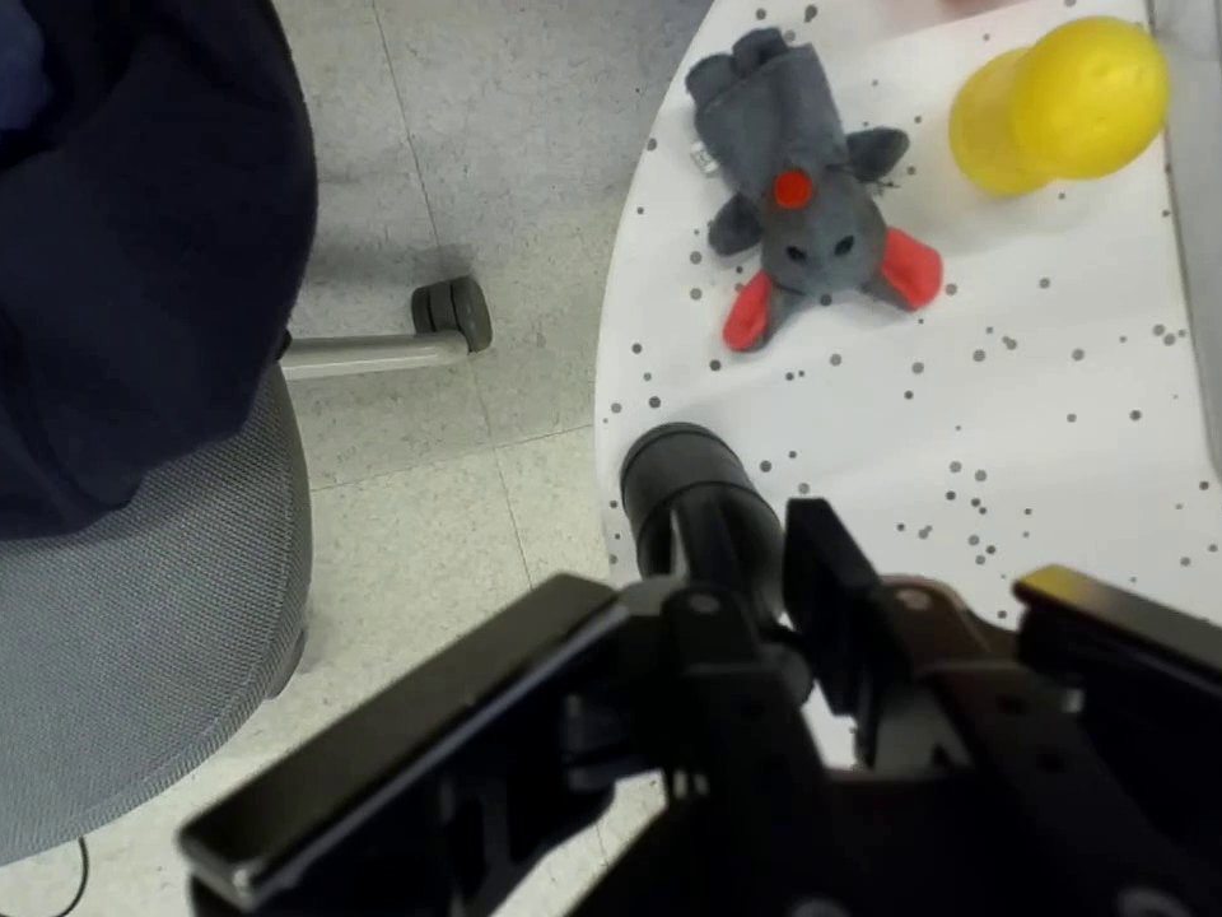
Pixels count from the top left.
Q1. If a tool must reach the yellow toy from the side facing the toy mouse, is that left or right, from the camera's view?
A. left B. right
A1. A

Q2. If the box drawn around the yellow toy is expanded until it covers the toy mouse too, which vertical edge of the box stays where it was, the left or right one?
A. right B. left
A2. A

